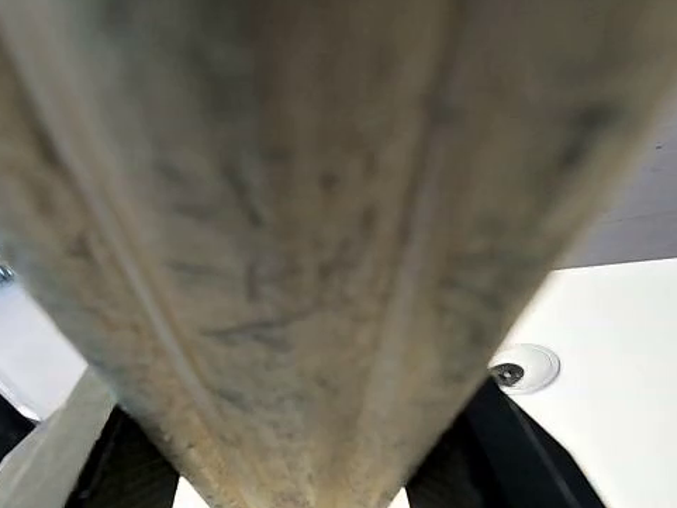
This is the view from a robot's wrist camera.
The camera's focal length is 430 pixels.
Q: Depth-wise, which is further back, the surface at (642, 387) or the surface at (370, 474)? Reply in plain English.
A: The surface at (642, 387), by depth.
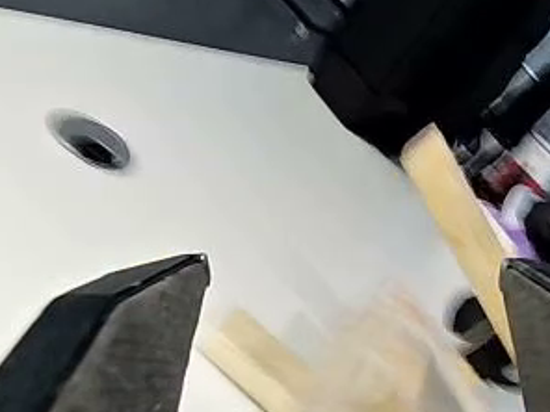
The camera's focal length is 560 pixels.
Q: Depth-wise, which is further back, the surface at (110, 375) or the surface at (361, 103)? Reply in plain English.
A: The surface at (361, 103), by depth.
